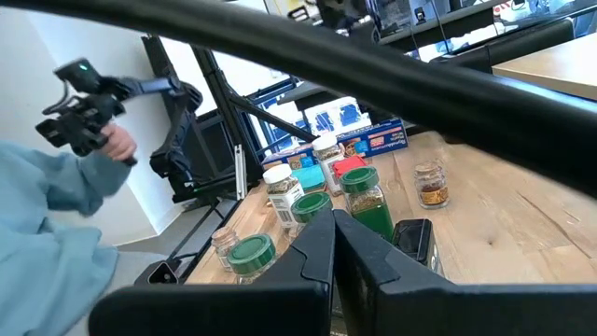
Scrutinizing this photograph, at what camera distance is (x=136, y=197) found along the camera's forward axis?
7.473 ft

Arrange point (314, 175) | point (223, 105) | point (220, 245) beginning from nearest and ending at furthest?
point (220, 245)
point (314, 175)
point (223, 105)

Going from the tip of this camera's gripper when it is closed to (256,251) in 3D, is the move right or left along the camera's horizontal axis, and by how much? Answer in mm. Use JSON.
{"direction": "left", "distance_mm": 55}

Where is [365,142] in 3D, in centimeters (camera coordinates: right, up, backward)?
(13.6, 6.1, -68.2)

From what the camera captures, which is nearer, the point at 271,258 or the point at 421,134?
the point at 271,258

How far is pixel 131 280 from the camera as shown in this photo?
0.478 meters

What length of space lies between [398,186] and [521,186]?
0.571ft

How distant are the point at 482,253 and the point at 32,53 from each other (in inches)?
104.30

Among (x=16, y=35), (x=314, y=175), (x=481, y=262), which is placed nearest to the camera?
(x=481, y=262)

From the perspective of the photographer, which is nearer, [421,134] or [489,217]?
[489,217]

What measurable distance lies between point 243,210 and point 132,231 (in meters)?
2.120

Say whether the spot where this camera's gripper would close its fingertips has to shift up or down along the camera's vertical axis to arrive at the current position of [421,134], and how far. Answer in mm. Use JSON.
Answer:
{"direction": "up", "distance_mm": 99}

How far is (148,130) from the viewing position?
8.409ft

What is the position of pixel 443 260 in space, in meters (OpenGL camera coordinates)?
(0.152, -0.100, -0.330)

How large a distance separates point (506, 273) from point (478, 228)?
0.077 metres

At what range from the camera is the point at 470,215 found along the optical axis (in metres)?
0.383

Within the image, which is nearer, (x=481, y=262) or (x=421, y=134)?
(x=481, y=262)

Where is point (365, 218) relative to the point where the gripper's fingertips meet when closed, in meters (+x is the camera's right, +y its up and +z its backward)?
(0.058, -0.037, -0.234)

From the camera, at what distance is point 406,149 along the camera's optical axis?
2.141ft

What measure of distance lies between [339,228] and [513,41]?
514 millimetres

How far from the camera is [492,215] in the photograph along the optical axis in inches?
14.49

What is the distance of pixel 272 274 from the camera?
62 millimetres

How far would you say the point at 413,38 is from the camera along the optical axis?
0.969m

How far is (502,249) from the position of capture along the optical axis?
12.41 inches

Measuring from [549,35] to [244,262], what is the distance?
1.724 ft

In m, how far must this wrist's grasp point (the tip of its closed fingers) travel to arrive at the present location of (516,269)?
0.272

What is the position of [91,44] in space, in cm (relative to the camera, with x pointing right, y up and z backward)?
(-157.1, 92.4, -221.6)
